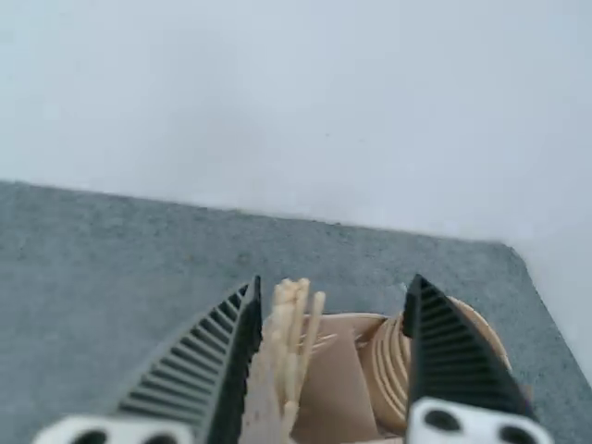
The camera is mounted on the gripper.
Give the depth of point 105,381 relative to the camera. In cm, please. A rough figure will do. 33 cm
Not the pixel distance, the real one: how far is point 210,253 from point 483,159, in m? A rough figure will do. 0.36 m
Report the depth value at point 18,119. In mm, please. 348 mm
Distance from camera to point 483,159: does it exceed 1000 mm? no
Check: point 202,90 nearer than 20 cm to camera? no
